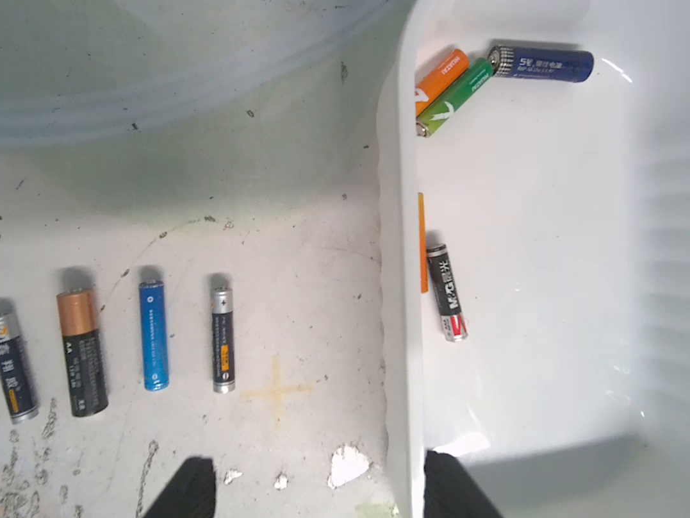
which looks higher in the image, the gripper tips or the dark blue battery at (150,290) the dark blue battery at (150,290)
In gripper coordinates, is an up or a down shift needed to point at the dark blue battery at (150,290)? down
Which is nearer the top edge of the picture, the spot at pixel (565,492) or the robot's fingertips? the robot's fingertips
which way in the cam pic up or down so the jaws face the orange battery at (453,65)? up
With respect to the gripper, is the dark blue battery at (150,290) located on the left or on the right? left
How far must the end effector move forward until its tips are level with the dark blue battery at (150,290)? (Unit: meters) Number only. 0.085
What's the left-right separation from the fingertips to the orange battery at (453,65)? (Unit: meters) right by 0.060
